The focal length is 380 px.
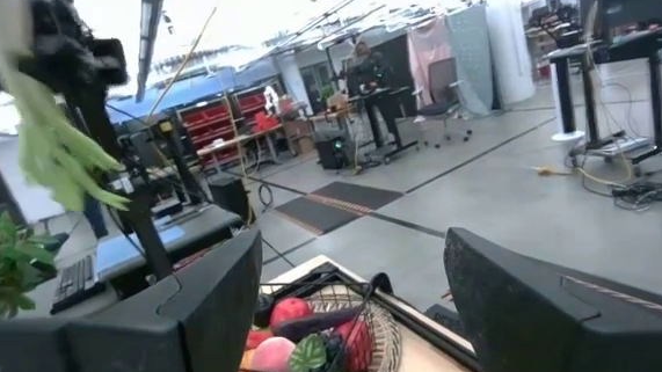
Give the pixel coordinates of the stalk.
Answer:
[43, 121]

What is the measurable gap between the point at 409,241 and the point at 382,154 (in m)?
2.71

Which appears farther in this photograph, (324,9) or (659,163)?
(324,9)

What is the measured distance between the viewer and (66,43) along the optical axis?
0.43 m

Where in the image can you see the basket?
(315, 332)

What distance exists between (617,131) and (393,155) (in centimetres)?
290.1

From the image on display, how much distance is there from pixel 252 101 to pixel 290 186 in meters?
1.52

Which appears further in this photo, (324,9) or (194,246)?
(324,9)

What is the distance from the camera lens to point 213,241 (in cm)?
134.6

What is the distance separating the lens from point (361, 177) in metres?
5.35

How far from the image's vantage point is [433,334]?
0.69 metres

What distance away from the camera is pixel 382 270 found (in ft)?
9.38

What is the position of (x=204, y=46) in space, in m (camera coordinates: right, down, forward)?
(-1.936, -2.128, 5.648)

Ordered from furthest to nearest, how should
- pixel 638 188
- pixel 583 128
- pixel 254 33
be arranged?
pixel 254 33
pixel 583 128
pixel 638 188

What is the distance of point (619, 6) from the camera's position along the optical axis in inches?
106.51

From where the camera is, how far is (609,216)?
8.578 ft

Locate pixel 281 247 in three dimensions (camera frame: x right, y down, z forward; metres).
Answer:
(-0.505, 0.615, 3.792)

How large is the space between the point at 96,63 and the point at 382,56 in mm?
5735

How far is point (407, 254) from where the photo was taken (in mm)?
2967
